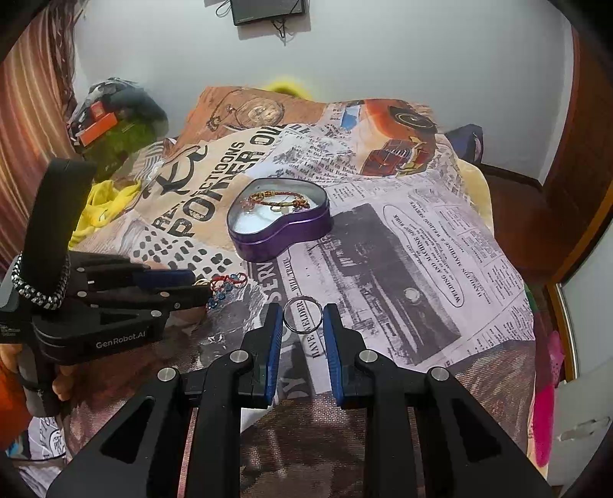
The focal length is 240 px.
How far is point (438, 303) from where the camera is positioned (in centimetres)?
15.8

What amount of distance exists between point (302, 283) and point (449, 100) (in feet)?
5.01

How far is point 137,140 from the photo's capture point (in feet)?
4.09

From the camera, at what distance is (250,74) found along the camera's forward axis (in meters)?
1.10

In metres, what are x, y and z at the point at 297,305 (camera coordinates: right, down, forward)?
(0.000, 0.039, 0.174)

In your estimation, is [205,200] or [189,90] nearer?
[205,200]

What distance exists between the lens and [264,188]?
0.26 metres

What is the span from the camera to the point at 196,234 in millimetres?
249

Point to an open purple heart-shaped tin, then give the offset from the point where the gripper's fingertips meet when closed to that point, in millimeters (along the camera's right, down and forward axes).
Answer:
(284, 238), offset (-14, -50, 86)

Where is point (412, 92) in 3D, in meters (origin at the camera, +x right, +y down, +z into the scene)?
(0.661, -0.931, 1.020)

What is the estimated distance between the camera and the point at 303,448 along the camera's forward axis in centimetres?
10.1

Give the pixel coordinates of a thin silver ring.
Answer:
(303, 303)

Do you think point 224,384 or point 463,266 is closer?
point 224,384

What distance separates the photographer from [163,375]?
6.4cm

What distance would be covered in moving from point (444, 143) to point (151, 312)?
24.35 inches

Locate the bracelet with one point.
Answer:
[226,285]

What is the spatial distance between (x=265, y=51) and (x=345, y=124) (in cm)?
94.4

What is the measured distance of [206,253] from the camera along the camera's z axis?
9.08 inches

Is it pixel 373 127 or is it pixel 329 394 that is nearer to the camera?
pixel 329 394

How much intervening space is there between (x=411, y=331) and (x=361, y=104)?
2.505 feet
